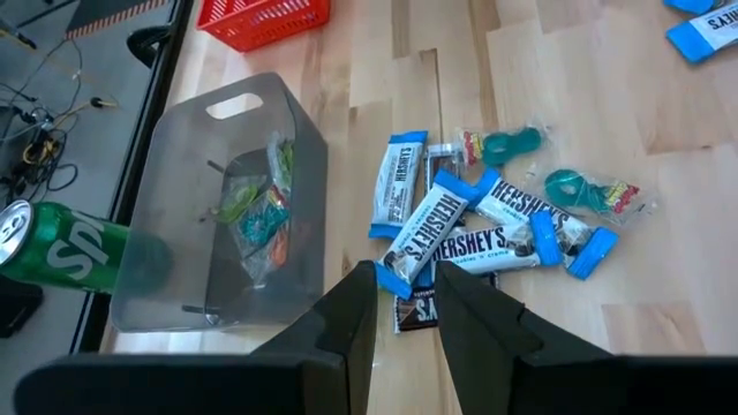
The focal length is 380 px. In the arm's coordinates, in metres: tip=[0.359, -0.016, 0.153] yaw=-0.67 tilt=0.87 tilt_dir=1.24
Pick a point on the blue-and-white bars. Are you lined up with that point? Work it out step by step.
Blue-and-white bars: at (444, 225)
Where the gripper would land, going straight down: (480, 339)
Error right in the picture ~ -0.013 m
Error up in the picture ~ 0.074 m
Picture right, in the arm's axes = (cos(yaw), sin(yaw)) = (cos(-0.67), sin(-0.67)) = (0.784, -0.621)
Picture up, in the arm's axes = (-sin(yaw), cos(yaw)) = (0.621, 0.784)
Move = error right * picture right + error up * picture up = -0.013 * (0.784, -0.621) + 0.074 * (0.621, 0.784) = (0.036, 0.066) m
Goal = tip + move = (0.359, -0.016) + (0.036, 0.066) = (0.395, 0.050) m
Distance to move = sqrt(0.036**2 + 0.066**2) = 0.075 m
Lined up (within 0.02 m)? 0.075 >= 0.02, so no
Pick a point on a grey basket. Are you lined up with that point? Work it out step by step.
Grey basket: at (197, 150)
Where the gripper would land, going straight down: (480, 339)
Error right in the picture ~ -0.239 m
Error up in the picture ~ 0.182 m
Picture right, in the arm's axes = (cos(yaw), sin(yaw)) = (cos(-0.67), sin(-0.67)) = (0.784, -0.621)
Picture up, in the arm's axes = (-sin(yaw), cos(yaw)) = (0.621, 0.784)
Move = error right * picture right + error up * picture up = -0.239 * (0.784, -0.621) + 0.182 * (0.621, 0.784) = (-0.074, 0.291) m
Goal = tip + move = (0.359, -0.016) + (-0.074, 0.291) = (0.285, 0.275) m
Distance to move = sqrt((-0.074)**2 + 0.291**2) = 0.300 m
Lined up (within 0.02 m)? 0.300 >= 0.02, so no
